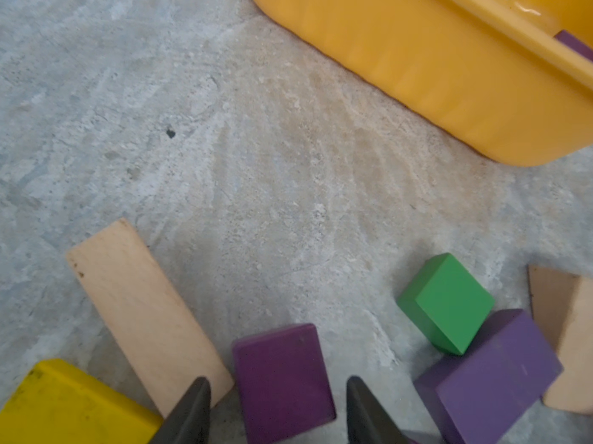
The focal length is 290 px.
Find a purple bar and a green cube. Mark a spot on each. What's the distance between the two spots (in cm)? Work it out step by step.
Purple bar: pixel (477, 389), depth ≈ 11.6 cm
Green cube: pixel (445, 303), depth ≈ 12.5 cm
Gap across the image ≈ 3.2 cm
Depth gap = 12.5 - 11.6 = 0.9 cm
Straight-line distance = √(gap across the image² + depth gap²) = √(3.2² + 0.9²) = 3.3 cm
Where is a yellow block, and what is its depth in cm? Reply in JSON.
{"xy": [68, 427], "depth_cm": 9.1}
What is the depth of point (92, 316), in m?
0.114
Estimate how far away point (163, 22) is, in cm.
16.2
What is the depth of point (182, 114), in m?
0.147
